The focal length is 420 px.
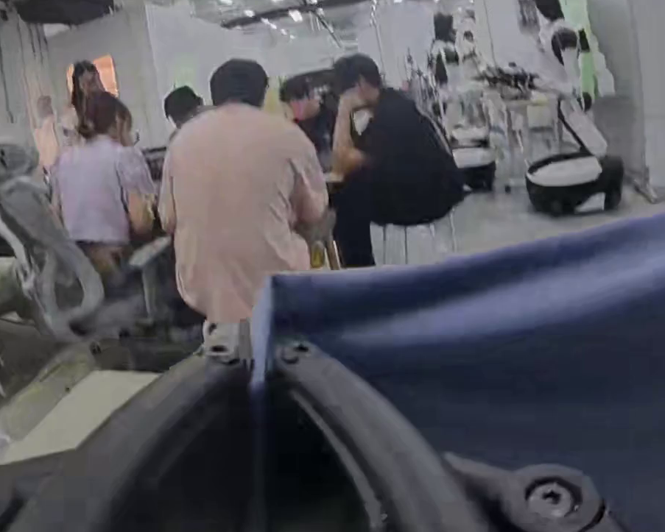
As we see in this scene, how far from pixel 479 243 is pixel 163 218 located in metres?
2.072

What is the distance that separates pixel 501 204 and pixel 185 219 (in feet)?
8.909

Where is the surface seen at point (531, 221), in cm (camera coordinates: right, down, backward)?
(142.3, -23.8, -282.6)

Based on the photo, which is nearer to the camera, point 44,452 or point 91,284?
point 44,452

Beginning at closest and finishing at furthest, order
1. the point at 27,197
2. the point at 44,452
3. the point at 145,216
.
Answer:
the point at 44,452
the point at 27,197
the point at 145,216

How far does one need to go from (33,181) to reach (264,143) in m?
0.751

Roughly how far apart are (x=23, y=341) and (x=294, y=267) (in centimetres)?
176.4

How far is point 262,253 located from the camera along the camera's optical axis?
120.8cm

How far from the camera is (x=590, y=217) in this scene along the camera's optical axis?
8.526ft

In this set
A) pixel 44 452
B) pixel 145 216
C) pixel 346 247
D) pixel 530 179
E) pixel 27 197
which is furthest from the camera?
pixel 530 179

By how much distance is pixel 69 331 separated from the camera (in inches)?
54.73

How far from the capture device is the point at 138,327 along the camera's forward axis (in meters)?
1.530

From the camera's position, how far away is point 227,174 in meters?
1.158

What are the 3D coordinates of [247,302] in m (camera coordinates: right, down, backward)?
(-0.253, 0.115, -1.274)

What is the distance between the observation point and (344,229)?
2.013 m

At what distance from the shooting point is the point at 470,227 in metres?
3.012

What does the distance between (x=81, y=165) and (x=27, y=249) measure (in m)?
0.399

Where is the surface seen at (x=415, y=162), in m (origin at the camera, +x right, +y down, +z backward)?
(0.357, -0.417, -1.716)

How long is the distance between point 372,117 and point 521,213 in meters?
1.829

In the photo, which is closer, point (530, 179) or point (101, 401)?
point (101, 401)

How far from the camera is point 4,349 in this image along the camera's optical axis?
183.7 centimetres

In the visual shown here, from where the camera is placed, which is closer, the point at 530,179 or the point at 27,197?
the point at 27,197

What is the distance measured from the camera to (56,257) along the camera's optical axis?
1.268 metres
